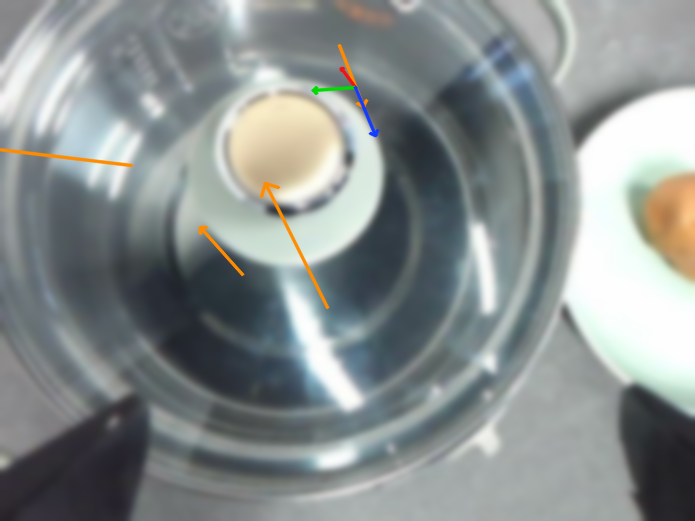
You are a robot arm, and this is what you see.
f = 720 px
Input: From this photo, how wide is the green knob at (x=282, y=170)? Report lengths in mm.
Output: 70
